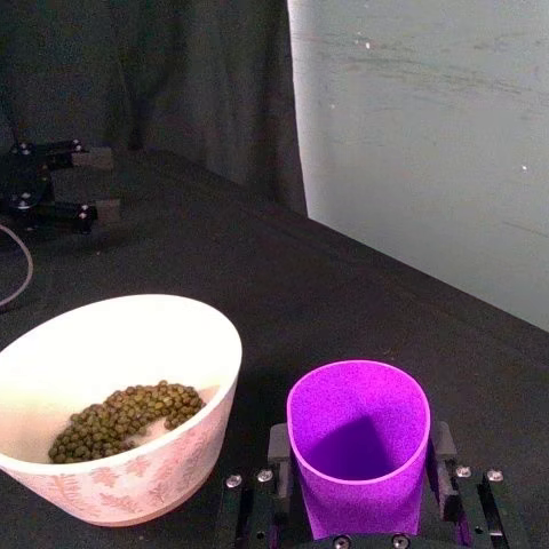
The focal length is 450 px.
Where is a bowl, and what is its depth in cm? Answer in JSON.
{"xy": [109, 345], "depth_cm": 29.0}
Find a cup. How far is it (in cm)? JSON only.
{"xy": [358, 414], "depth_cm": 17.3}
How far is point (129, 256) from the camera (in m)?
0.502
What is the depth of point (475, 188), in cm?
72.2
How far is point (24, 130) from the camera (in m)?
0.733
